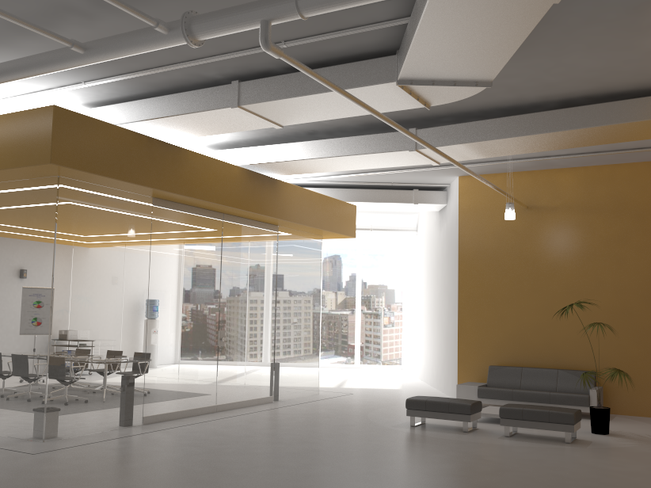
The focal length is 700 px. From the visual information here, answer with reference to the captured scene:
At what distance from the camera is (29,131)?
8289 millimetres

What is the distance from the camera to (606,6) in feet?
21.4

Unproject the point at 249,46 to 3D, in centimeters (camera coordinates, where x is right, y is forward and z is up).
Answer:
(-83, 762, 214)

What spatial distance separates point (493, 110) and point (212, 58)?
13.3 feet

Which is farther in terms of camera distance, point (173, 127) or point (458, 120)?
point (458, 120)

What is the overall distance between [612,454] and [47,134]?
783 centimetres

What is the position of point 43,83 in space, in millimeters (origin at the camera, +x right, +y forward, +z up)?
(-3623, 8986, 2064)

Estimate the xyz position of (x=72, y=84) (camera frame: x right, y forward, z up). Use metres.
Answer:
(-3.26, 9.00, 2.05)

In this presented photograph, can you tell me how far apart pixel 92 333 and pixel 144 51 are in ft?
14.1

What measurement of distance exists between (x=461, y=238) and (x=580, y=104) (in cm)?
510

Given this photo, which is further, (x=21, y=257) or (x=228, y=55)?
(x=21, y=257)

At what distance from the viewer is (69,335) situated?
8827 millimetres

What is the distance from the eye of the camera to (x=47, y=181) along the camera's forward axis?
29.0ft

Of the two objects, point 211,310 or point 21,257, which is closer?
point 21,257

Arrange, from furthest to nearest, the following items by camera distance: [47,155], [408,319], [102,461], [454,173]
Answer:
[408,319]
[454,173]
[47,155]
[102,461]

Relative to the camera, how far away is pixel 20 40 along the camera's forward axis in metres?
7.57

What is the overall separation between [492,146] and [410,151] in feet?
3.73

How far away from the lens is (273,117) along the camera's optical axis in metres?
8.93

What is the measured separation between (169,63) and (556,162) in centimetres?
771

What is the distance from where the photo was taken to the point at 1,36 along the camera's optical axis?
744cm

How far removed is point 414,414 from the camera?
10.5 metres

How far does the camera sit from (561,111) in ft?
30.1

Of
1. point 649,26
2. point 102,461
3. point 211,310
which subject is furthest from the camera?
point 211,310
